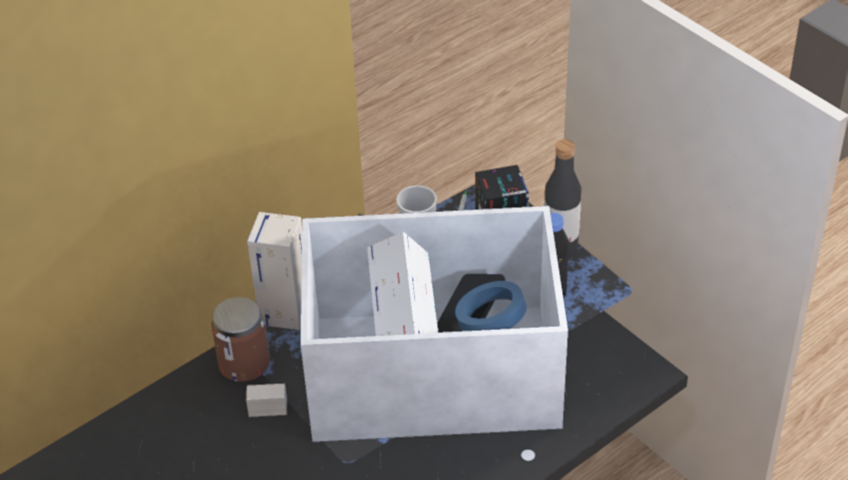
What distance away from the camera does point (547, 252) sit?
237.7cm

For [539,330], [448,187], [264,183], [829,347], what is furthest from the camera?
[448,187]

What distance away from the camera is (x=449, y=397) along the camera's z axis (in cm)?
231.8

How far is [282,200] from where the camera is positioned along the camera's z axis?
2926 mm

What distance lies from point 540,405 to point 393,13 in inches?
83.60

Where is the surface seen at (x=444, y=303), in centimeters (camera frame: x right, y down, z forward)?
(3.3, 10.3, 254.1)

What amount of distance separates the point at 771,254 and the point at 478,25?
1.80 meters

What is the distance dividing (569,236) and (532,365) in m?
0.39

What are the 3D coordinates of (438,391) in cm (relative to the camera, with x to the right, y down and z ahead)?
(2.1, 22.3, 230.7)

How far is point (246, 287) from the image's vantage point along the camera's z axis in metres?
2.99

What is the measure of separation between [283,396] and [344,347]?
20.5cm

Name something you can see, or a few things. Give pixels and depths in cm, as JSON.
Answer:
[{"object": "box", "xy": [277, 268], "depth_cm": 244.7}, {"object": "jar", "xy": [240, 339], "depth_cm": 239.4}]

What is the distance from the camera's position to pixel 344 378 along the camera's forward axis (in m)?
2.28

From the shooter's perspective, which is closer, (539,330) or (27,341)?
(539,330)

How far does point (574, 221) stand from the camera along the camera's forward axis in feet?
8.47

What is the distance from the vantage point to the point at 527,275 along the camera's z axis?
2505 millimetres

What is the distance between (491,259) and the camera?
2.48 m

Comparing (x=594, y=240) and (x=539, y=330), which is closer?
(x=539, y=330)
